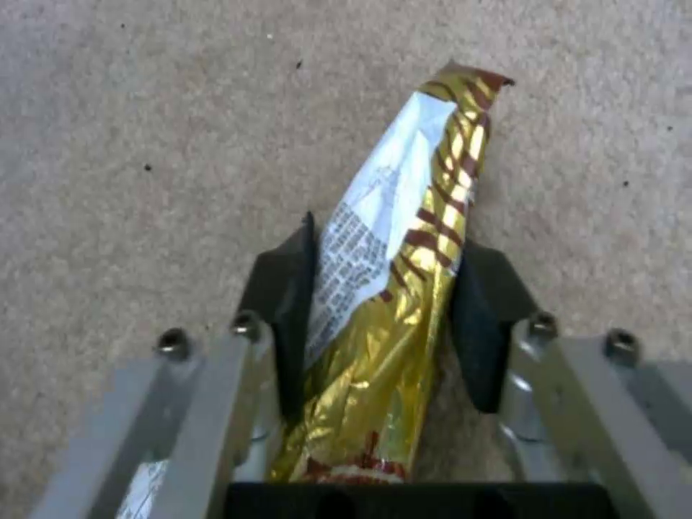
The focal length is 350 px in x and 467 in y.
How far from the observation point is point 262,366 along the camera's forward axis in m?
0.080

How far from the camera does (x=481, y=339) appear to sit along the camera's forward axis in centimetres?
9.0

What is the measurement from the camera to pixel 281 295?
9.1 cm

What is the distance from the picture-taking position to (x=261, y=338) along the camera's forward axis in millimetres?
81

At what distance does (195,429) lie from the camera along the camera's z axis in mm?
60

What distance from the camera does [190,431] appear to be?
0.195ft

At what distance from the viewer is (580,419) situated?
0.064 metres

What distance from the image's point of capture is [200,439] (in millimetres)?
58
